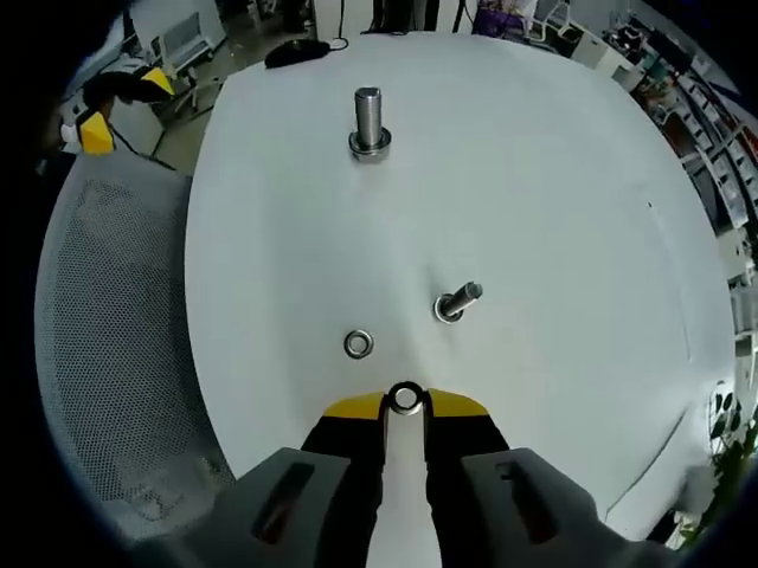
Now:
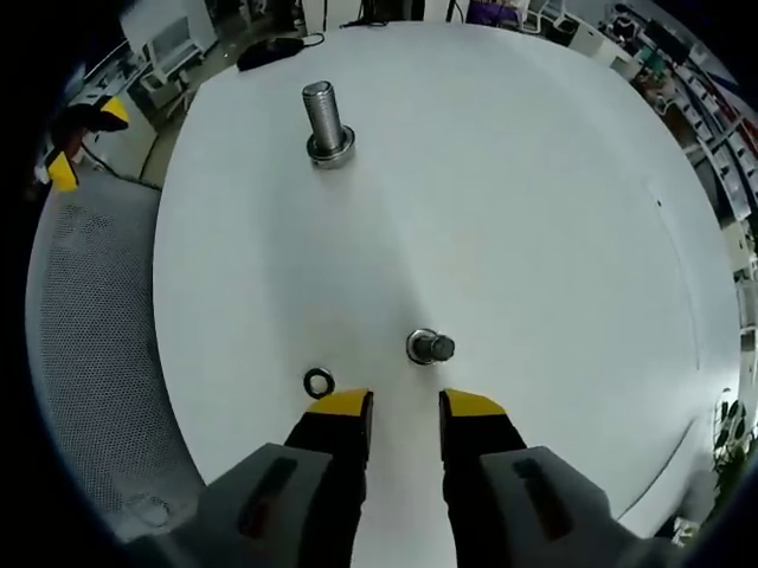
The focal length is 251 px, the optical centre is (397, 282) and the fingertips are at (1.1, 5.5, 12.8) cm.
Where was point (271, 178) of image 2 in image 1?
[312, 166]
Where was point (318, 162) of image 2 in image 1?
[358, 156]
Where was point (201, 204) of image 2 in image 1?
[239, 186]
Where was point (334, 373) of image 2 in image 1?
[371, 334]
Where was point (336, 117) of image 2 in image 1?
[379, 118]
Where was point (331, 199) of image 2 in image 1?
[367, 189]
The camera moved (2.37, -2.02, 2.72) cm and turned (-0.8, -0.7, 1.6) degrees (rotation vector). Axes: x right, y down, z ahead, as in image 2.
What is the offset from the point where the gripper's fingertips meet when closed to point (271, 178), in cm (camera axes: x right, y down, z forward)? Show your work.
Same point in image 1: (312, 166)
Lens distortion: too large to triangulate
Estimated depth ≈ 16.8 cm
Right of the camera ≈ -9.9 cm
Down from the camera ≈ -8.3 cm
From the fingertips = (right, down, depth) − fingertips = (-9.9, -8.3, 16.8) − (1.1, 5.5, 12.8) = (-11.0, -13.8, 4.0) cm
Between the fingers? no
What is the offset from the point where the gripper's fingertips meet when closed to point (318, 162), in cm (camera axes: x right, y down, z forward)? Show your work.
Same point in image 1: (358, 156)
Lens distortion: too large to triangulate
Estimated depth ≈ 16.6 cm
Right of the camera ≈ -6.0 cm
Down from the camera ≈ -9.0 cm
From the fingertips = (right, down, depth) − fingertips = (-6.0, -9.0, 16.6) − (1.1, 5.5, 12.8) = (-7.1, -14.5, 3.8) cm
Between the fingers? no
